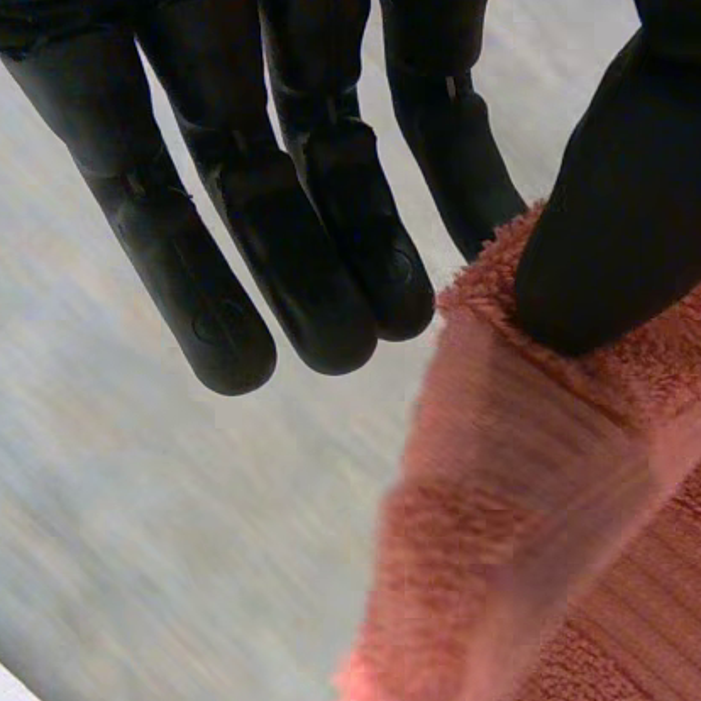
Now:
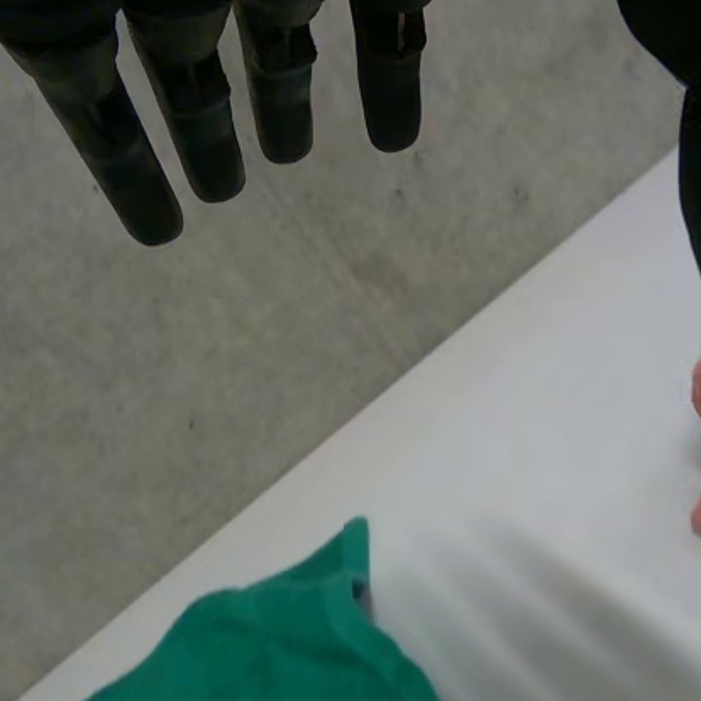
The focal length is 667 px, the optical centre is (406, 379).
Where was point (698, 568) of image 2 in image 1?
out of view
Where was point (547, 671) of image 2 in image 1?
out of view
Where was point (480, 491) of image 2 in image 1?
out of view
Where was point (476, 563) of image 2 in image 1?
out of view
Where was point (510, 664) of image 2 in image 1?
out of view
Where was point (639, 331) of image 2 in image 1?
out of view
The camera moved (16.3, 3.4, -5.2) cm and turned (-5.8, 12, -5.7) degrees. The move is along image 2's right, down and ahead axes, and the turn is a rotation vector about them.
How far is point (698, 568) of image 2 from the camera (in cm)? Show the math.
Same point in image 1: out of view, so can't triangulate
Estimated depth ≈ 25.8 cm
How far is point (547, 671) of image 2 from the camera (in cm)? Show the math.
Same point in image 1: out of view, so can't triangulate
Estimated depth ≈ 26.2 cm
